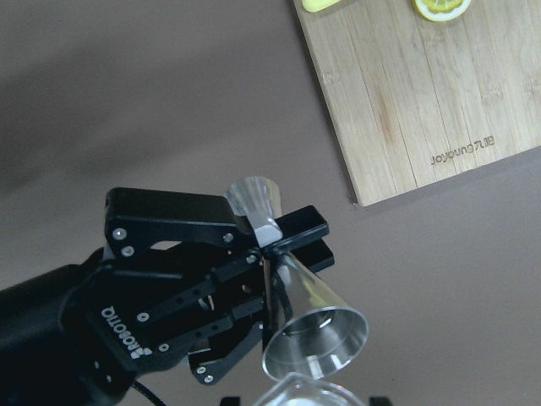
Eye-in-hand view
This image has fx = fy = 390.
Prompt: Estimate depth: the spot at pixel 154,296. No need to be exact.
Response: 8 in

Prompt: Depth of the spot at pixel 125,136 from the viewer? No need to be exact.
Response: 17 in

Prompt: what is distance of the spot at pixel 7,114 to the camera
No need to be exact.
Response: 17 in

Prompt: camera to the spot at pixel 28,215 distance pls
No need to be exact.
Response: 18 in

